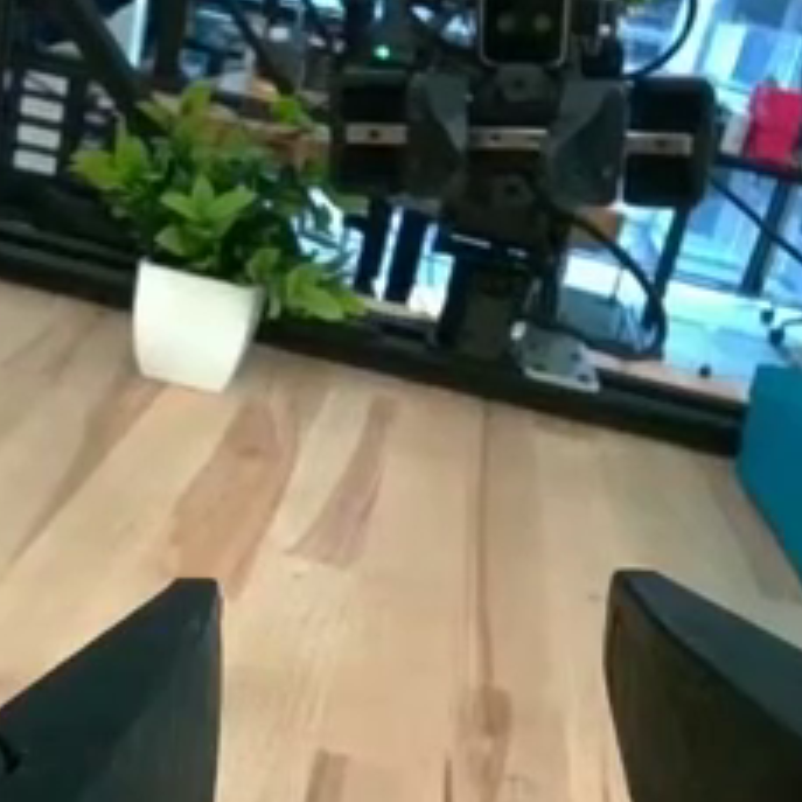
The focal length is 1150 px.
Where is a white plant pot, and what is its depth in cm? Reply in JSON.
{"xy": [190, 309], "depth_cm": 63.9}
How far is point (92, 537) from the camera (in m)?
0.481
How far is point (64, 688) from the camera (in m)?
0.081
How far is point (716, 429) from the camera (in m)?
0.753
